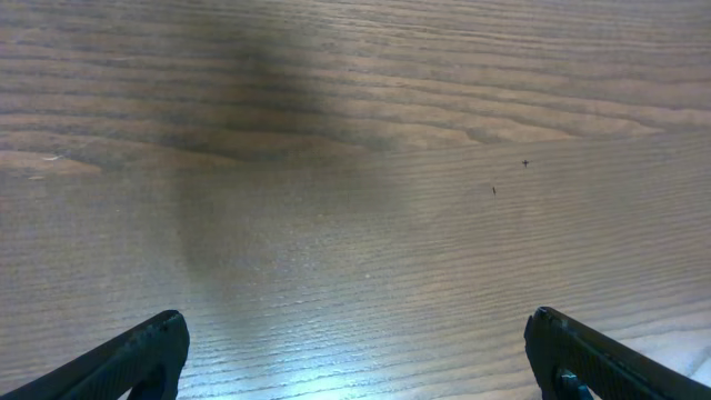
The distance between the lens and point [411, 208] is 25.1 cm.
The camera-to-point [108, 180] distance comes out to 20.4 cm.
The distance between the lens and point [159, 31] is 22.4 cm.
